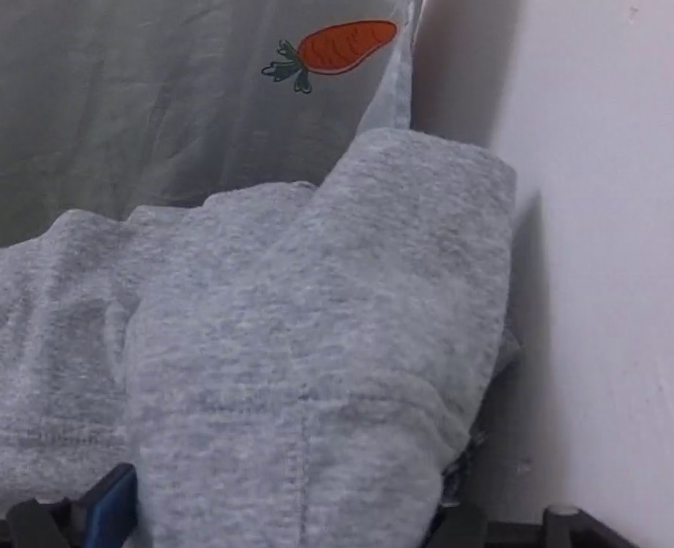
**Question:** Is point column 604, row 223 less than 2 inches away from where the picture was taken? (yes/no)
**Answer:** no

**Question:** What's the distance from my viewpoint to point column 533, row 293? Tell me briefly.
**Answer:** It's about 6.0 inches away.

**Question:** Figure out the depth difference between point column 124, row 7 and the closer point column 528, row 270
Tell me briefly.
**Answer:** I'd say 1.7 inches.

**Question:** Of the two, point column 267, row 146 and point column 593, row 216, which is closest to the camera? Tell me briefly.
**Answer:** Point column 593, row 216, by the look of it.

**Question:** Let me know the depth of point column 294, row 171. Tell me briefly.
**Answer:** That's 10.7 inches.

